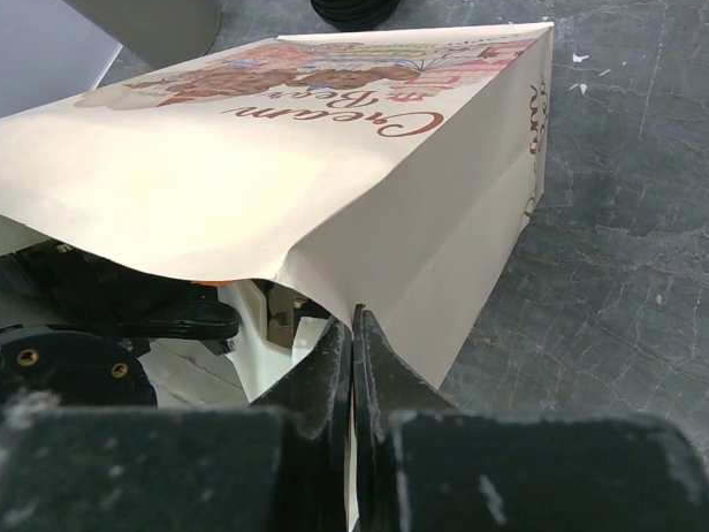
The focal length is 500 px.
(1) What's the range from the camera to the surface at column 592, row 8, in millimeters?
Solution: I'd say 366 millimeters.
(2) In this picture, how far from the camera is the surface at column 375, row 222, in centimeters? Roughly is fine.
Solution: Somewhere near 14 centimeters.
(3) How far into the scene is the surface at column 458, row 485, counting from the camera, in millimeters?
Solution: About 31 millimeters.
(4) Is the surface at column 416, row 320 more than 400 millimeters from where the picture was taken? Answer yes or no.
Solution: no
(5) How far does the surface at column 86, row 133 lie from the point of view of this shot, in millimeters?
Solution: Roughly 188 millimeters.
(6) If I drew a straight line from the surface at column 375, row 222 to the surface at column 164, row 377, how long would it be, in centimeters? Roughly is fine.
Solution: Roughly 37 centimeters in a straight line.
